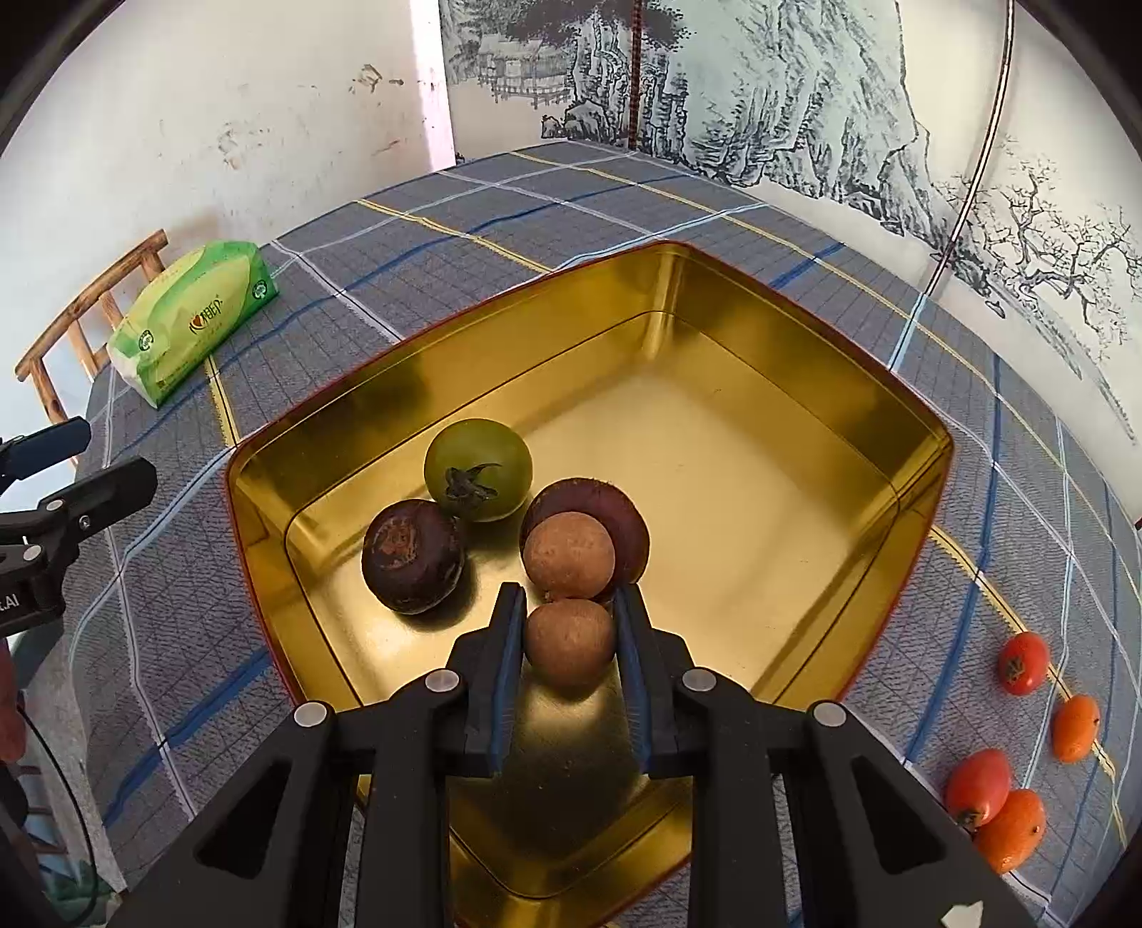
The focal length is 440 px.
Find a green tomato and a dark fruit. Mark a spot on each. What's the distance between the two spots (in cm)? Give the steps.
Green tomato: pixel (477, 465), depth ~ 14.0 cm
Dark fruit: pixel (414, 546), depth ~ 13.2 cm
Gap in the image plane ~ 3.2 cm
Depth gap = 14.0 - 13.2 = 0.8 cm
Distance = sqrt(gap in the image plane**2 + depth gap**2) = sqrt(3.2**2 + 0.8**2) = 3.3 cm
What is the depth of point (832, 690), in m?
0.088
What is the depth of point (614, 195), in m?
0.364
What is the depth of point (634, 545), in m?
0.131
